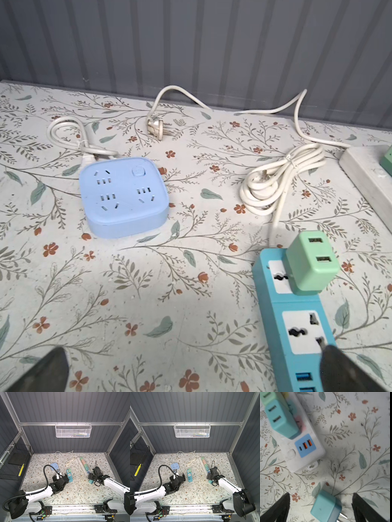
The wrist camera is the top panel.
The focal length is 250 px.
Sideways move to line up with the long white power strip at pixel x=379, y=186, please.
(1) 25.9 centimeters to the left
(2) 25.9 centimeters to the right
2
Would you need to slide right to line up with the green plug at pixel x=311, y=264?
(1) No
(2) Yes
2
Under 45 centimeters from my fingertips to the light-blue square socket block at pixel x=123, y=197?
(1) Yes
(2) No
1
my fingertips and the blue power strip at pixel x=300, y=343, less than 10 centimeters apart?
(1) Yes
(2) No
2
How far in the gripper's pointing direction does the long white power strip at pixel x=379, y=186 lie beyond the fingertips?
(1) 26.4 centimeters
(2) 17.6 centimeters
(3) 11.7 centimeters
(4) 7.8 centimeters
1
